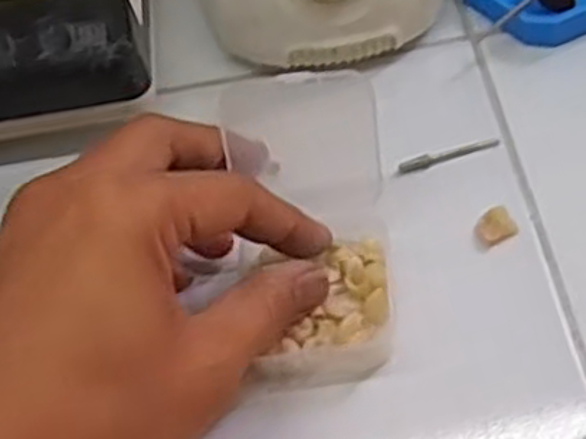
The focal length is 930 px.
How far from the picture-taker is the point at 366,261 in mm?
347

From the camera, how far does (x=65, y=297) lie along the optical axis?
259mm

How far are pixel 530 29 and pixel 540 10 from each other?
15mm

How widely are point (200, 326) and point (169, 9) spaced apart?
0.20m

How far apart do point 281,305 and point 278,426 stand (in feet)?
0.15

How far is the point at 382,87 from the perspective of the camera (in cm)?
39.9

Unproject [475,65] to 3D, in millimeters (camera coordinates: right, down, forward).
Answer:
(81, -68, 397)

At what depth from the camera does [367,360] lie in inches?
13.08

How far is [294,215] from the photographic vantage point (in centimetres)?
32.8

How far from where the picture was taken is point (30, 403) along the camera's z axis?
250mm

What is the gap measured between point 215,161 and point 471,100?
120 millimetres

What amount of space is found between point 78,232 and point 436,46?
7.90 inches

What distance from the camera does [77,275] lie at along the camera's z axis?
10.27 inches

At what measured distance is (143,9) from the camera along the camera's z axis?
1.244 feet

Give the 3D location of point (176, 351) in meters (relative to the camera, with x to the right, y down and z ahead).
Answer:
(-0.031, 0.037, 0.272)

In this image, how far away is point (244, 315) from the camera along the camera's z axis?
0.975ft

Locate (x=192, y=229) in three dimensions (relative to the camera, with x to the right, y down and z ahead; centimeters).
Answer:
(-2.9, 0.2, 29.0)
